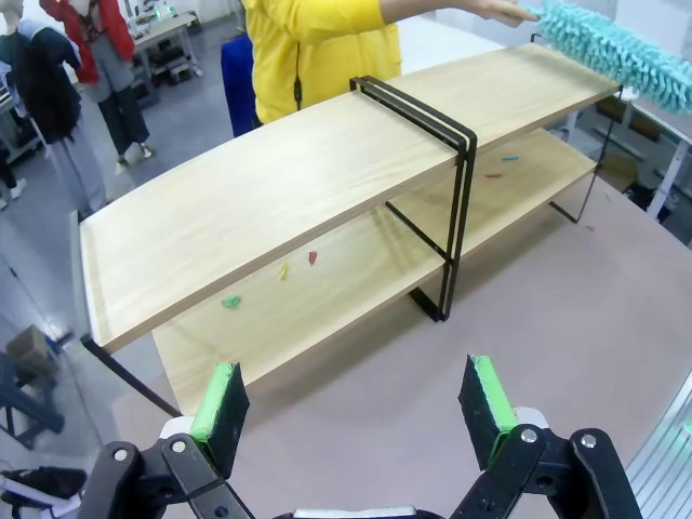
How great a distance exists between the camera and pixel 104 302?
316 millimetres

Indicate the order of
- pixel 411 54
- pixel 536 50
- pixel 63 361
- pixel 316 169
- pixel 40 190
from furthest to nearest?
1. pixel 40 190
2. pixel 63 361
3. pixel 411 54
4. pixel 536 50
5. pixel 316 169

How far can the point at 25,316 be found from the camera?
72.27 inches

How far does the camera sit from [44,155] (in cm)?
317.2

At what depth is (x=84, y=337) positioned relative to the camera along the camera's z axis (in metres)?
0.273

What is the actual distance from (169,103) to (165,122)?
1.477 ft

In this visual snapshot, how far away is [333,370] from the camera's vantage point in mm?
620

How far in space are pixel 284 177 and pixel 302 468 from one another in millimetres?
410

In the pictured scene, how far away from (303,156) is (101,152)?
3.428 meters

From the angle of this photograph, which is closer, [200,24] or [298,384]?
[298,384]

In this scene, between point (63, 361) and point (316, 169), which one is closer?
point (316, 169)

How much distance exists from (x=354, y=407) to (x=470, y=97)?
477 millimetres

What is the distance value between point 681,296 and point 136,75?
169.83 inches

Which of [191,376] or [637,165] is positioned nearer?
[191,376]

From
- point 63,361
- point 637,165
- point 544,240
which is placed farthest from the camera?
point 637,165

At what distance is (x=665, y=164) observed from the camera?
76.65 inches

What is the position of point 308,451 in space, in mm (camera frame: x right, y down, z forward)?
(-56, 278, 540)

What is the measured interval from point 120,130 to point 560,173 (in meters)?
2.925

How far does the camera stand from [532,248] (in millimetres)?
729

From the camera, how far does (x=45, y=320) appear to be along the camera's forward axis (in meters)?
1.705

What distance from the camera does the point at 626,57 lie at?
1.341ft

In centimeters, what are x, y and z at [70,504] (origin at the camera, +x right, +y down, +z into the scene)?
(-115.9, 100.7, 112.9)

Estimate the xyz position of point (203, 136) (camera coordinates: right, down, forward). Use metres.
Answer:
(-1.094, -0.990, 2.781)
